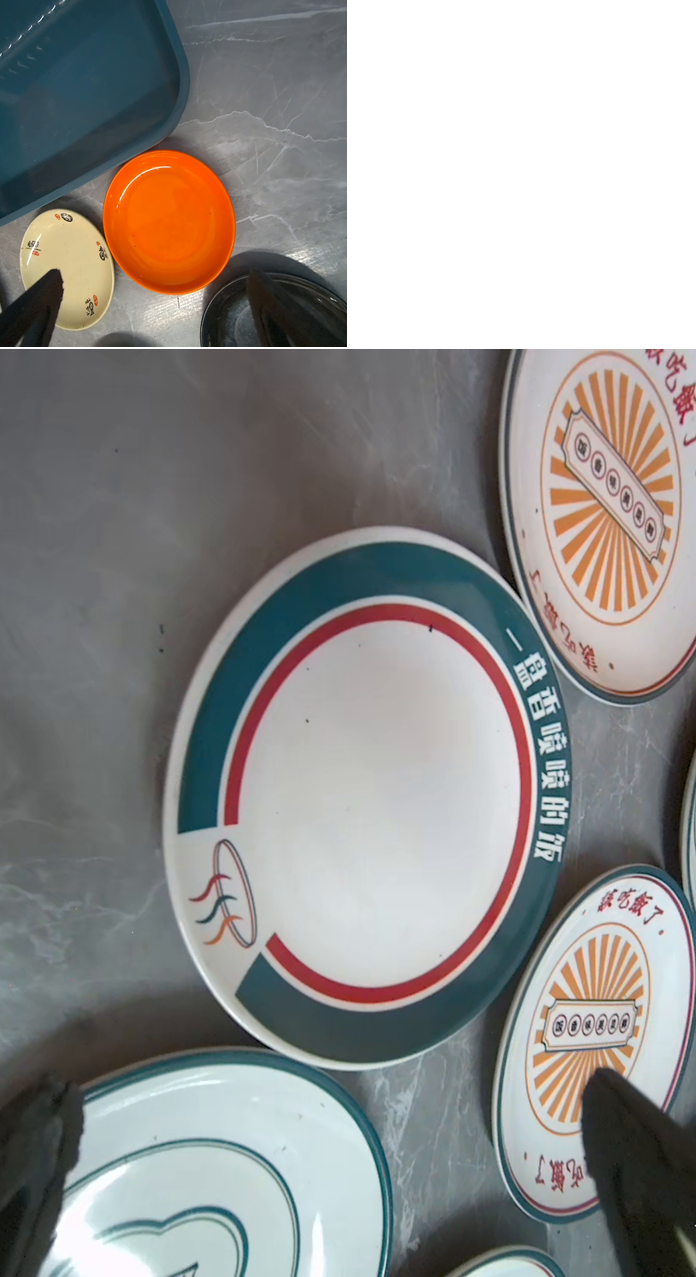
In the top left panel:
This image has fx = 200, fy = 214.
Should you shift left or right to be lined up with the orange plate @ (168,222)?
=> right
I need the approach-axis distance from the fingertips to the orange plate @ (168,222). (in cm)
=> 12cm
